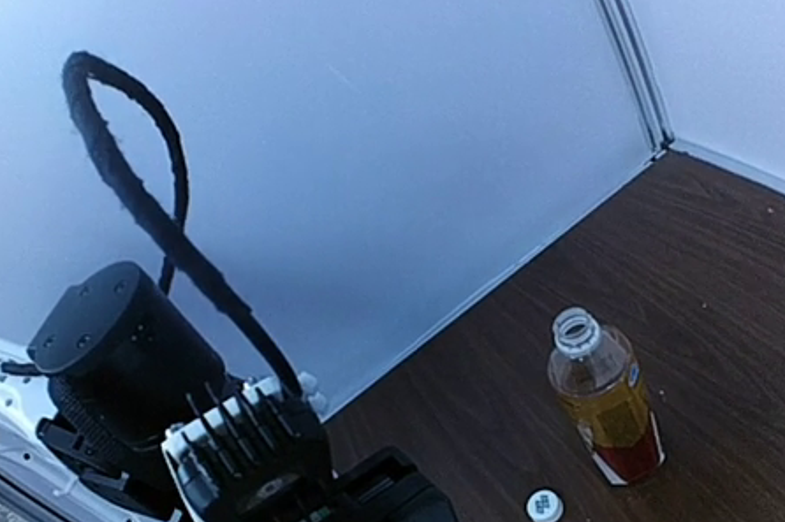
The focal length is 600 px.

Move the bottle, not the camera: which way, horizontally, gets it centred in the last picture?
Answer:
Left
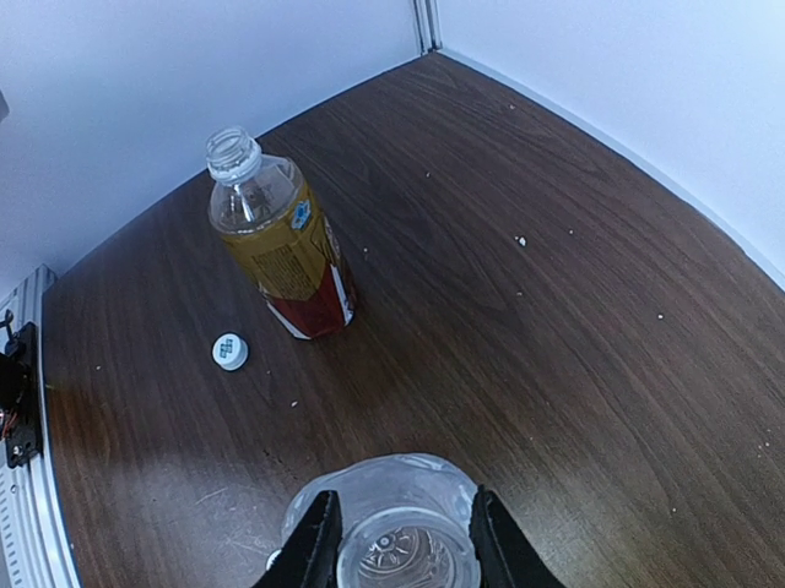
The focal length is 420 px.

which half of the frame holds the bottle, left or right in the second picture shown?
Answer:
Left
